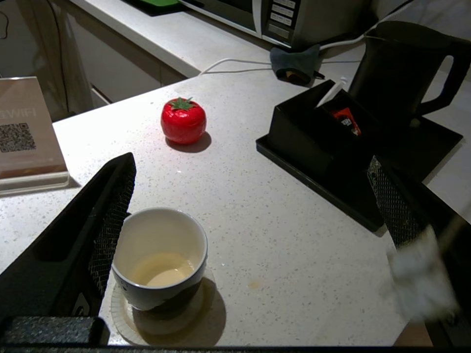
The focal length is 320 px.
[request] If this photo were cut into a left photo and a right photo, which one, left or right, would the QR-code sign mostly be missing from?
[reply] right
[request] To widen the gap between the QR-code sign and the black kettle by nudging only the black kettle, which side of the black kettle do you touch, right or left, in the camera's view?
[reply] left
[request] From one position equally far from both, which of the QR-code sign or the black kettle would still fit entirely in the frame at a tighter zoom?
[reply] the QR-code sign
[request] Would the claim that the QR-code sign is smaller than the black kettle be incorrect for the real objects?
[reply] no
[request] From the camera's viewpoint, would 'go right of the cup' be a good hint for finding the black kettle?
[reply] yes
